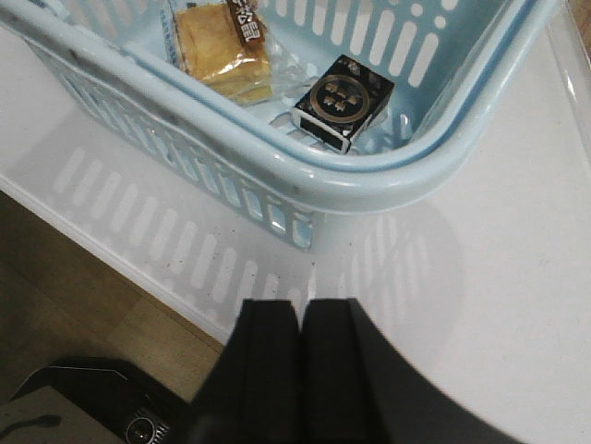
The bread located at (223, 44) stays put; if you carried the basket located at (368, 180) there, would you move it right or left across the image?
left
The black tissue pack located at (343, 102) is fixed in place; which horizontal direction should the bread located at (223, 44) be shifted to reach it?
right
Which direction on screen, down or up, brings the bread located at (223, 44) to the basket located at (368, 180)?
down
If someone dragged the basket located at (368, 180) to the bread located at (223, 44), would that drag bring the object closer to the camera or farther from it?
farther
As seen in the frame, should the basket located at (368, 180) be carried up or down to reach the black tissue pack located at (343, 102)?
up
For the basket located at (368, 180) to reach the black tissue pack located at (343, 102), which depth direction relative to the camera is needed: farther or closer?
farther
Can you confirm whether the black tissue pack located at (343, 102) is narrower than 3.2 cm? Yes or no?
no
